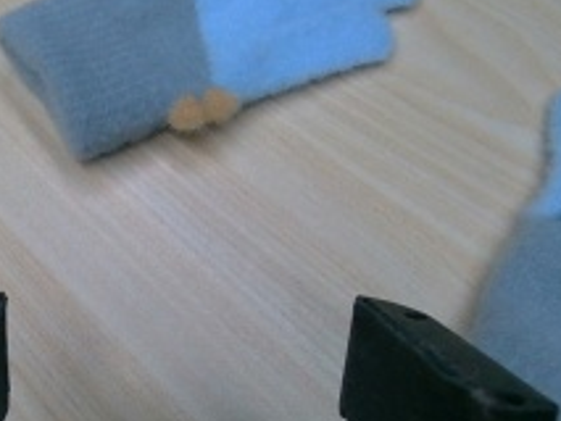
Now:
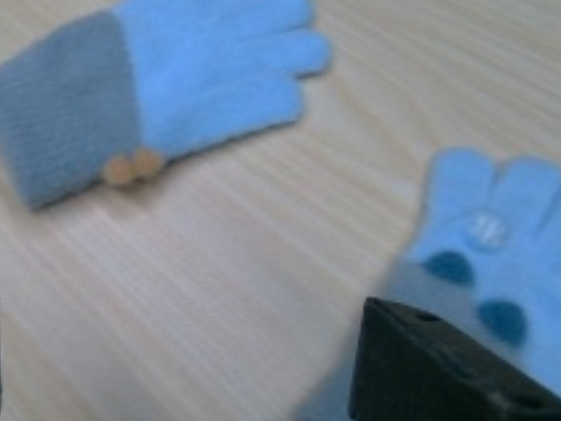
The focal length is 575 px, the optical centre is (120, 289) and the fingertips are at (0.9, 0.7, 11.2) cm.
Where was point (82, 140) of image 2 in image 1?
[143, 79]
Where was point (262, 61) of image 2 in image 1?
out of view
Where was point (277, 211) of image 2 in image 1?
[371, 162]
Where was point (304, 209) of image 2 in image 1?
[402, 159]
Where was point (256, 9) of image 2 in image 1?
out of view
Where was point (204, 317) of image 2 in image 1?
[293, 283]
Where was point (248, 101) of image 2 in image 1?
[331, 37]
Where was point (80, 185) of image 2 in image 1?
[142, 132]
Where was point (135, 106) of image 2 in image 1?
[201, 42]
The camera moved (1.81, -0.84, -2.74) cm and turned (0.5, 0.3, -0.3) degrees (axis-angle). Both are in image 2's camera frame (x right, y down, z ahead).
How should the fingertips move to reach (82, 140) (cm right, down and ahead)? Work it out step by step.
Same point in image 1: (143, 79)
Lens distortion: small
Without the rotation = (143, 79) rotated by (-0.5, -0.3, 0.3) degrees = (141, 85)
Disparity in x = 141 - 82 = 59 px
Pixels from centre = 141 - 120 = 21 px
Depth = (focal length * move right - pixels from centre * move ahead) / disparity = (575 * 1.81 - 21 * (-2.74)) / 59 = (1040.75 - (-57.54)) / 59 = 1098.29 / 59 = 18.6 cm
Right of the camera = (x - centre x) * depth / focal length = (82 - 120) * 18.6 / 575 = -1.2 cm
Down from the camera = (y - centre y) * depth / focal length = (140 - 289) * 18.6 / 575 = -4.8 cm
Offset = (right, down, depth) - fingertips = (-1.2, -4.8, 18.6) - (0.9, 0.7, 11.2) = (-2.1, -5.5, 7.4) cm
Would the fingertips close on that exact spot? no
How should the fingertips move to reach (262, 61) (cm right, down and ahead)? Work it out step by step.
Same point in image 1: out of view, so can't triangulate
Estimated depth: about 20.6 cm
Right of the camera = (x - centre x) * depth / focal length = (262 - 120) * 20.6 / 575 = 5.1 cm
Down from the camera = (y - centre y) * depth / focal length = (61 - 289) * 20.6 / 575 = -8.2 cm
Offset = (right, down, depth) - fingertips = (5.1, -8.2, 20.6) - (0.9, 0.7, 11.2) = (4.2, -8.9, 9.4) cm
Would the fingertips close on that exact spot? no
